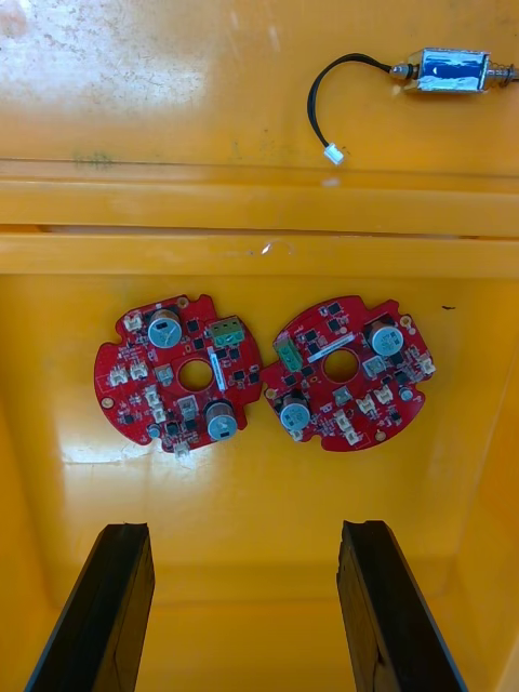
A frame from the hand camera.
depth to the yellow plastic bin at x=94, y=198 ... 14.4cm.
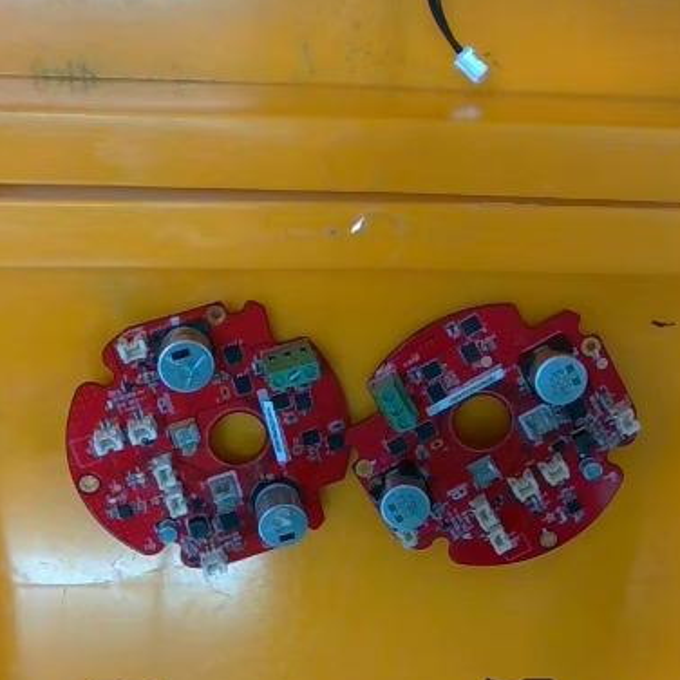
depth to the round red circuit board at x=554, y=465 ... 23.6cm.
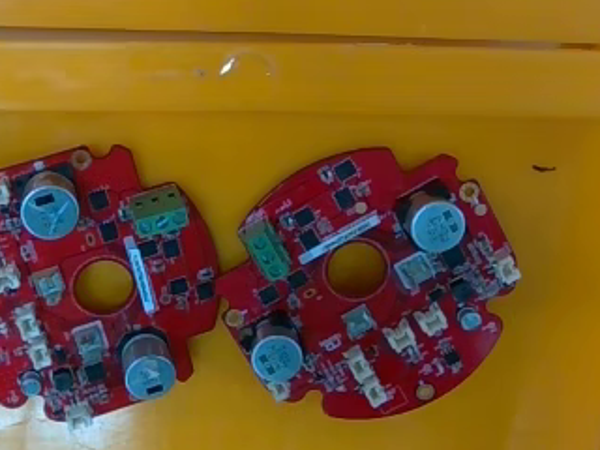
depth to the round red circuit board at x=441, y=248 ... 21.6cm.
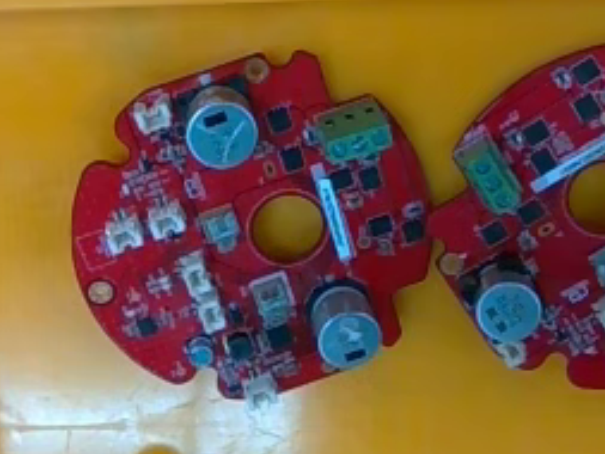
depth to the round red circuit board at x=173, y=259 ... 23.8cm.
